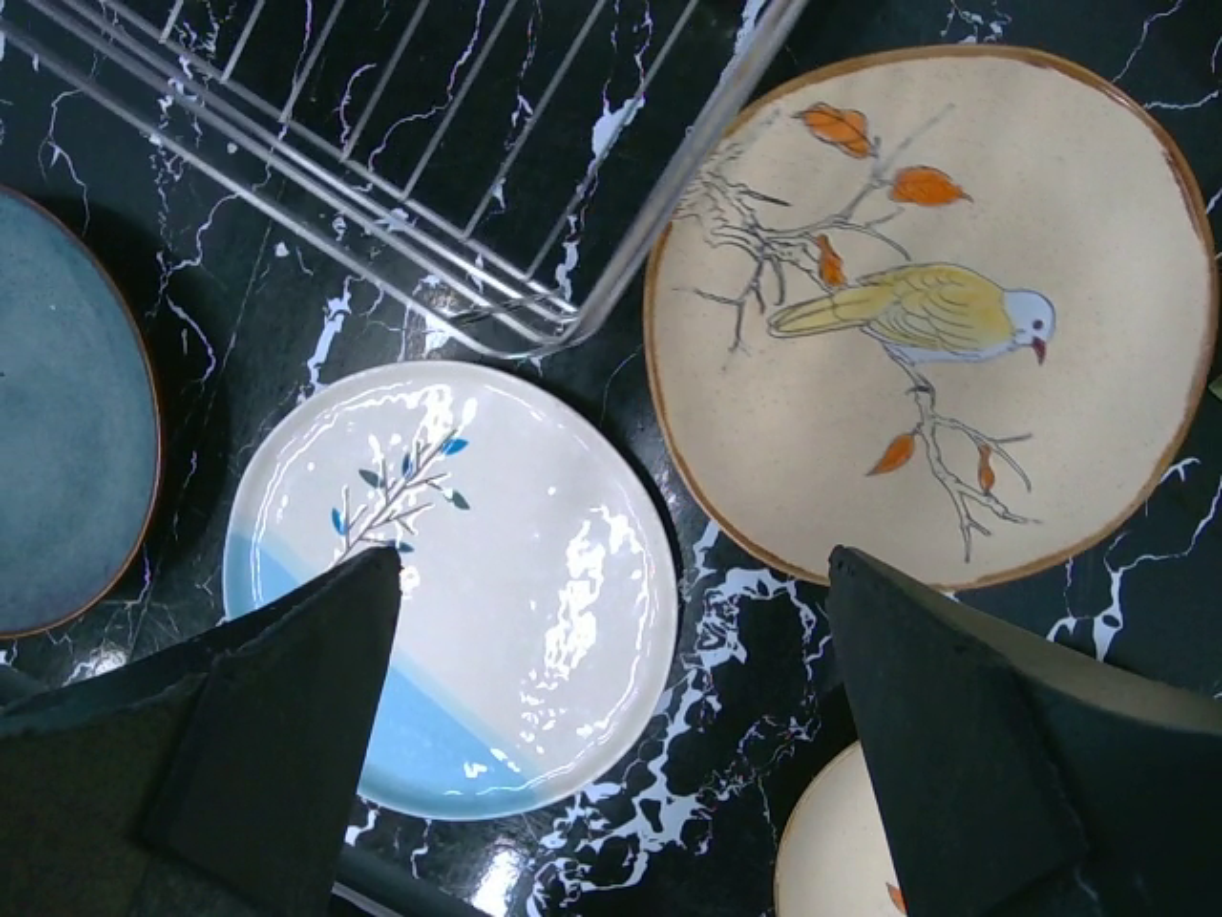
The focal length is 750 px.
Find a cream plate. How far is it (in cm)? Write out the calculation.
Position in the image: (478, 574)
Opposite edges: (321, 394), (606, 768)
Size in pixels = √((606 - 321)² + (768 - 394)²) = 470 px
True size ≈ 20.5 cm
Distance = focal length · true size / size in pixels = 750 · 20.5 / 470 = 32.7 cm
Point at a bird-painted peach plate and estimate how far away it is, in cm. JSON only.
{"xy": [936, 306], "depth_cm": 28.3}
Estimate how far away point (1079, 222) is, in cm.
26.7
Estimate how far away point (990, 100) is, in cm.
27.6
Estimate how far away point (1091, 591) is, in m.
0.30
